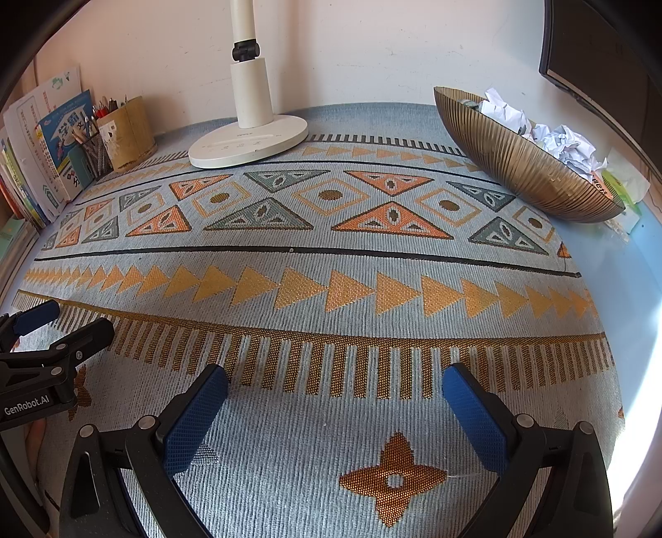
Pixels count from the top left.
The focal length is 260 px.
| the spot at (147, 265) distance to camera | 15.3 cm. |
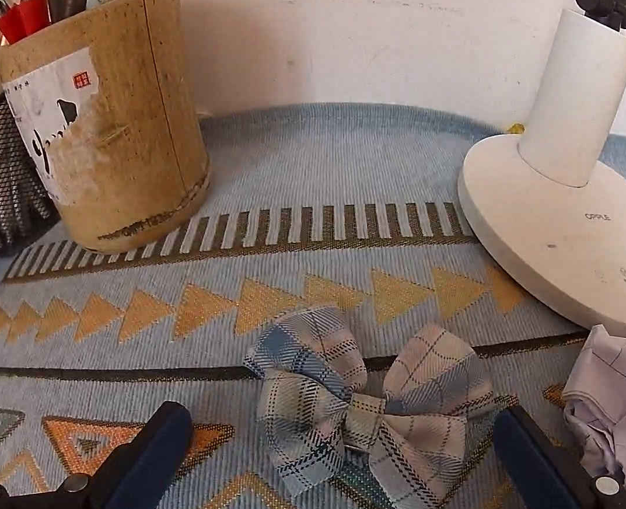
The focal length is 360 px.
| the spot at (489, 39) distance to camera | 18.6 cm. |
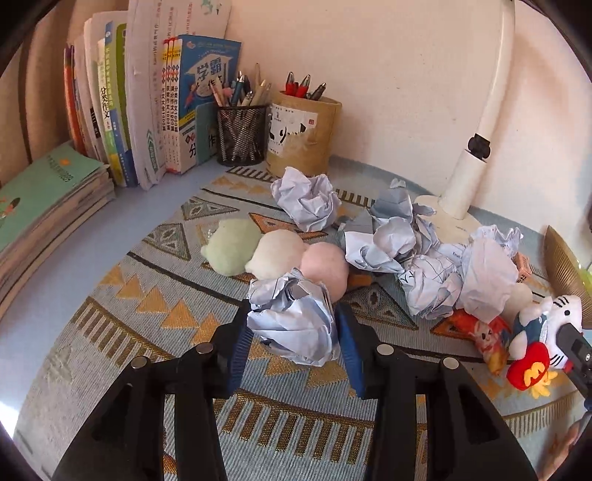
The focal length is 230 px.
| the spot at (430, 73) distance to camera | 22.7 cm. |
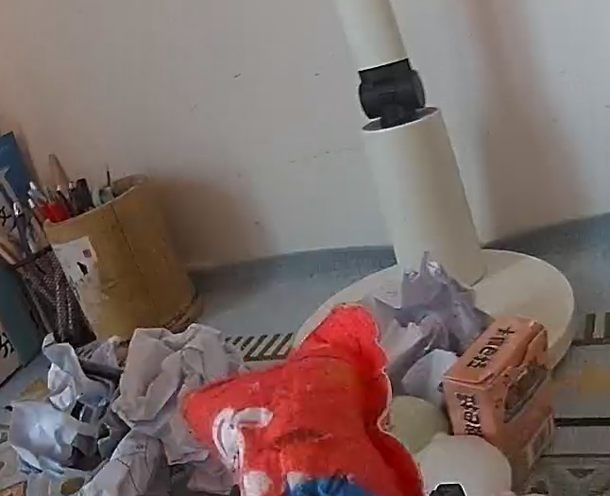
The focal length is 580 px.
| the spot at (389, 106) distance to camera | 31.0 cm. |
